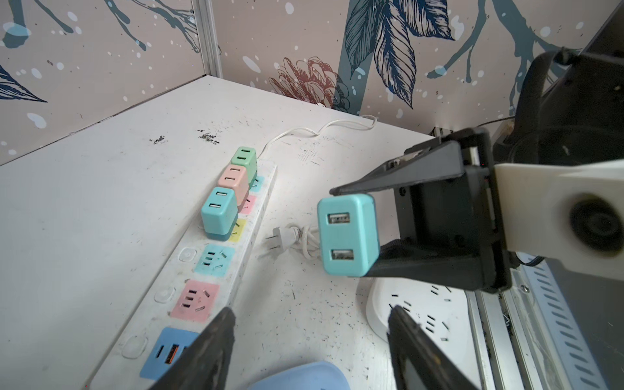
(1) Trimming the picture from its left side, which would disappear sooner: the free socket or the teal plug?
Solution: the free socket
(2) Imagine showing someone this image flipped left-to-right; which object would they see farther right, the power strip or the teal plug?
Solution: the power strip
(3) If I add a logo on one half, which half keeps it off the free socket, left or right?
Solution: right
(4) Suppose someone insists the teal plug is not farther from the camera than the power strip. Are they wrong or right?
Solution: right
